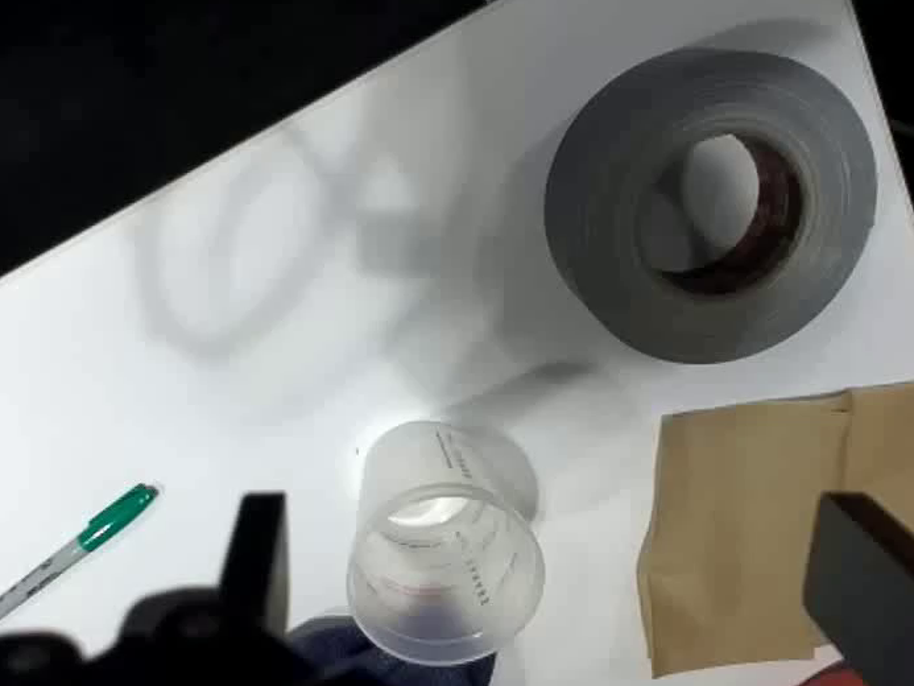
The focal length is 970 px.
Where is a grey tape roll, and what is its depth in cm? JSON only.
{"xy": [602, 226], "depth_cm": 49.6}
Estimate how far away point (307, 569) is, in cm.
58.3
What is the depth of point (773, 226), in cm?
52.4
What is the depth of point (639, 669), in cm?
63.3
